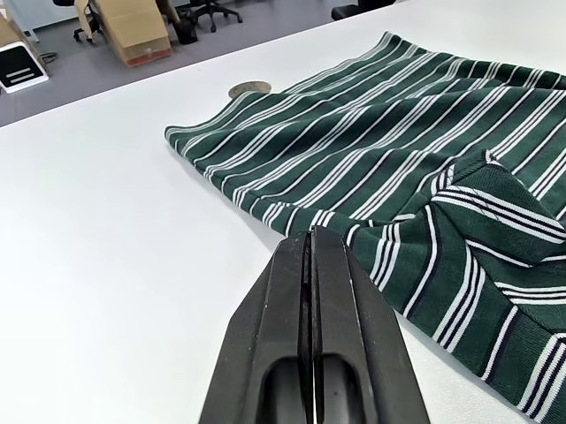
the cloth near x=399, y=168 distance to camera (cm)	22
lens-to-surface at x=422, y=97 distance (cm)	28
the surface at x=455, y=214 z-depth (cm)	15
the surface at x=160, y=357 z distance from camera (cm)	16
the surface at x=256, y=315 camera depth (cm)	6
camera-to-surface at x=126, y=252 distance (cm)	21
